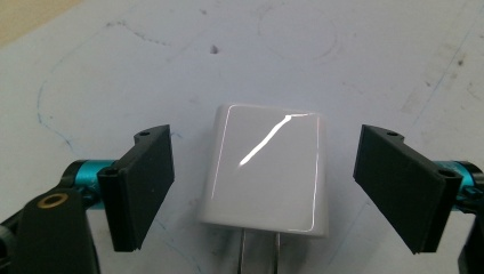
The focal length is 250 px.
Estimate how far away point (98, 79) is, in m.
0.14
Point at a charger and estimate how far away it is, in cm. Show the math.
Position in the image: (266, 169)
Endpoints: (206, 188), (323, 188)
Size in the image = 323 - 206 = 117 px
Physical size ≈ 4.3 cm
Depth = focal length × physical size / size in the image = 250 × 4.3 / 117 = 9.2 cm
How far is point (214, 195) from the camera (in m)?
0.09
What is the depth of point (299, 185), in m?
0.09
